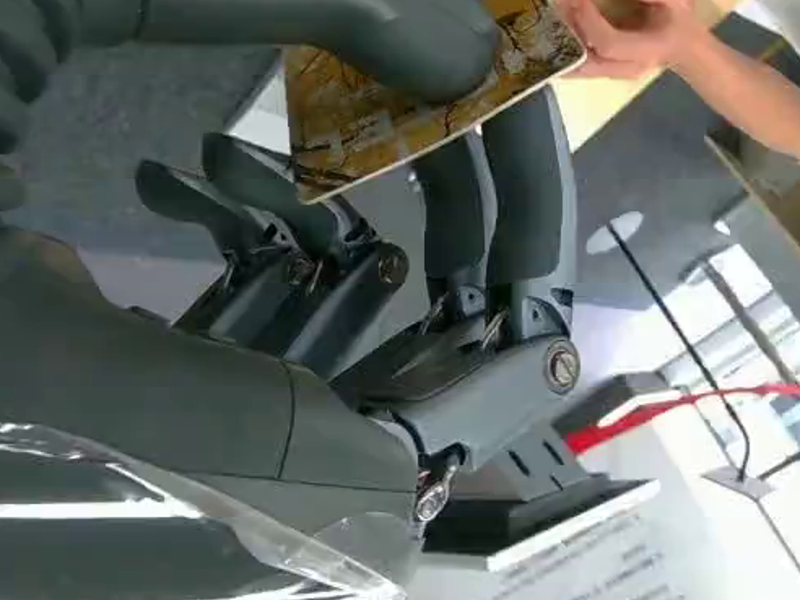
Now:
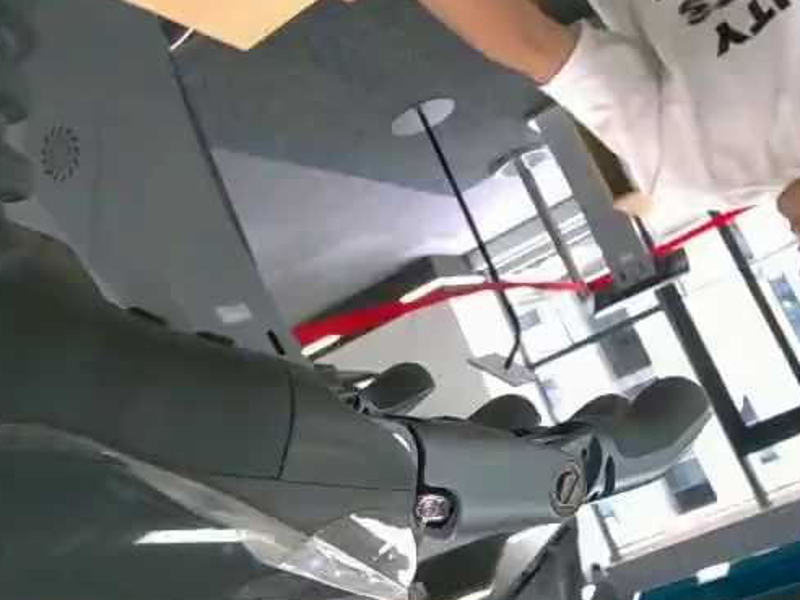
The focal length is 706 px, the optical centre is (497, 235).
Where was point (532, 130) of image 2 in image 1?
[719, 232]
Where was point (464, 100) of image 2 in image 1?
[651, 211]
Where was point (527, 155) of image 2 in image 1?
[716, 258]
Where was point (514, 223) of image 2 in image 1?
[713, 327]
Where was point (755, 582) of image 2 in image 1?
out of view
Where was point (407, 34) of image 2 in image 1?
[596, 155]
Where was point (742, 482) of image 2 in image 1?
out of view
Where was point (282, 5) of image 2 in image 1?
[588, 124]
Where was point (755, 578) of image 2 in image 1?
out of view
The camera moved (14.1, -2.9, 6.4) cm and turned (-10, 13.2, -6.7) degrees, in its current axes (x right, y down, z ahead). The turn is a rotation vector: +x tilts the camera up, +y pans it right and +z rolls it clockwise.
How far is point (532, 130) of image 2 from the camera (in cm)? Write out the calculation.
Match in image 1: (719, 232)
Lens distortion: small
Corrected for the turn = (719, 232) rotated by (10, -13.2, 6.7) degrees = (557, 126)
Shift in x = 557 - 532 = 25 px
Pixels from centre = 557 - 497 = 60 px
Depth = (focal length * move right - pixels from centre * move ahead) / shift = (706 * 14.1 - 60 * 6.4) / 25 = (9954.6 - 384) / 25 = 9570.6 / 25 = 382.8 cm
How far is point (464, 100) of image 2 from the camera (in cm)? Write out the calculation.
Match in image 1: (651, 211)
Lens distortion: small
Corrected for the turn = (651, 211) rotated by (10, -13.2, 6.7) degrees = (496, 96)
Shift in x = 496 - 464 = 32 px
Pixels from centre = 496 - 497 = -1 px
Depth = (focal length * move right - pixels from centre * move ahead) / shift = (706 * 14.1 - (-1) * 6.4) / 32 = (9954.6 - (-6.4)) / 32 = 9961 / 32 = 311.3 cm
